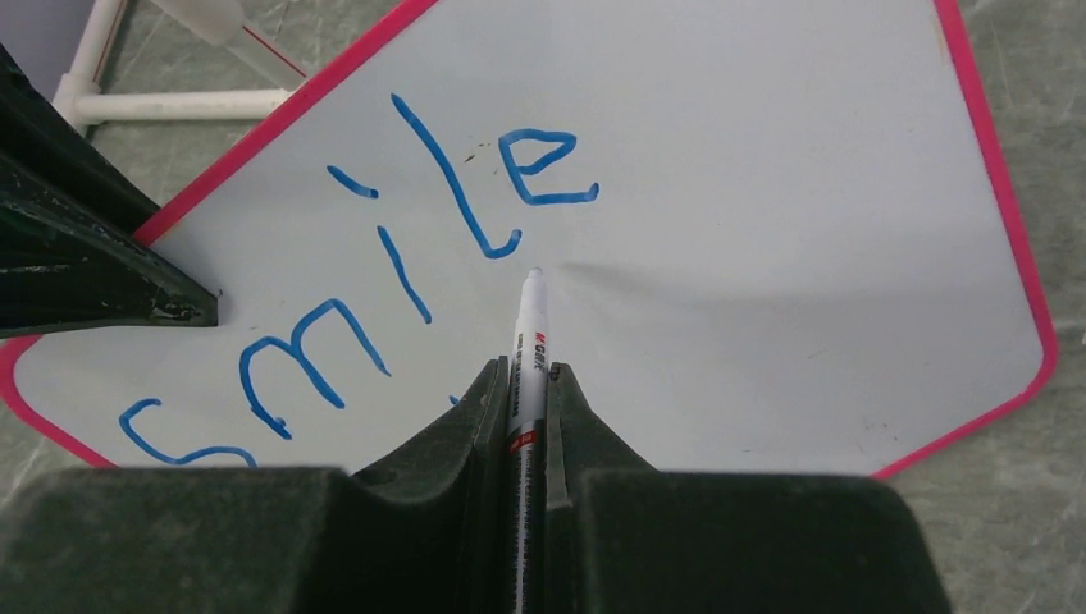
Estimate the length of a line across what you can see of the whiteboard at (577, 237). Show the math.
Real size: about 32.2 cm
Edges: (137, 237), (1023, 237)
Size in the image = 1023 - 137 = 886 px
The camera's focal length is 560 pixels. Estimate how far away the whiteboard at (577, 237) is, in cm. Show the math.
Distance = focal length * real size / size in the image = 560 * 32.2 / 886 = 20.4 cm
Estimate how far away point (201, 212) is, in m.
0.183
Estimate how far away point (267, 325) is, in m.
0.206
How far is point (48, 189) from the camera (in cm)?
16.0
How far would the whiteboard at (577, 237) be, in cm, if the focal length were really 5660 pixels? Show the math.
Distance = focal length * real size / size in the image = 5660 * 32.2 / 886 = 205.7 cm
